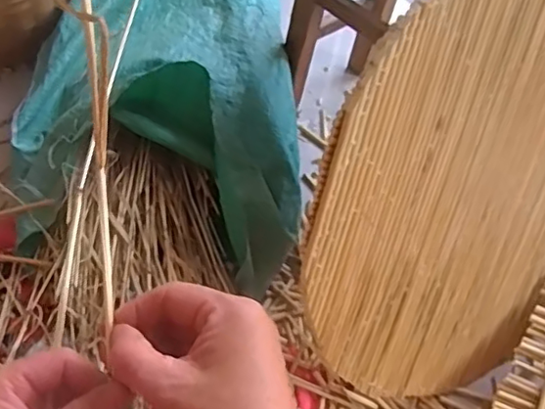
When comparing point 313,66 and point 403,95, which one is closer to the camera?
point 403,95

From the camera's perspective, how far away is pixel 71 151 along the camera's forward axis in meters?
0.829

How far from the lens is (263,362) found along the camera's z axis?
282 millimetres

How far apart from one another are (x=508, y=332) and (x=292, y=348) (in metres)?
0.290

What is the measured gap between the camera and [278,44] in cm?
98.4

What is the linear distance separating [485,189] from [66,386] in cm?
54.5

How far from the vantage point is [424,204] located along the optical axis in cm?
66.6

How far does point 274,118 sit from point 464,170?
12.50 inches

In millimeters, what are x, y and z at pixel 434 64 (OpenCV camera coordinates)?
(148, -132, 585)

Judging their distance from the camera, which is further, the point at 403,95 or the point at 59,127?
the point at 59,127

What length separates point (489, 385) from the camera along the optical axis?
0.908 metres

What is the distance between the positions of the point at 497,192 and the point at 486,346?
248 millimetres

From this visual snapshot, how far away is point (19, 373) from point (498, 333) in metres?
0.721

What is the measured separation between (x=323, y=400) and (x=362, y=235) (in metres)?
0.306

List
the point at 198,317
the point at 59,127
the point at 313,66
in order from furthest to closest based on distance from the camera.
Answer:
the point at 313,66
the point at 59,127
the point at 198,317

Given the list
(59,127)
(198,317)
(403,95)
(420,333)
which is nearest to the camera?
(198,317)

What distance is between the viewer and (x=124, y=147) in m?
0.860

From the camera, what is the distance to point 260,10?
3.345ft

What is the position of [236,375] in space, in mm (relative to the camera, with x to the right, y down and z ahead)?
(-18, 78, 276)

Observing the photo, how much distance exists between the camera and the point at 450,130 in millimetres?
642

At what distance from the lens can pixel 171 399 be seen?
0.272 m

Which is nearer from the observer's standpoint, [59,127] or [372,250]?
[372,250]

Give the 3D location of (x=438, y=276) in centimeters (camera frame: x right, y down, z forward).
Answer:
(18.7, 8.2, 74.1)
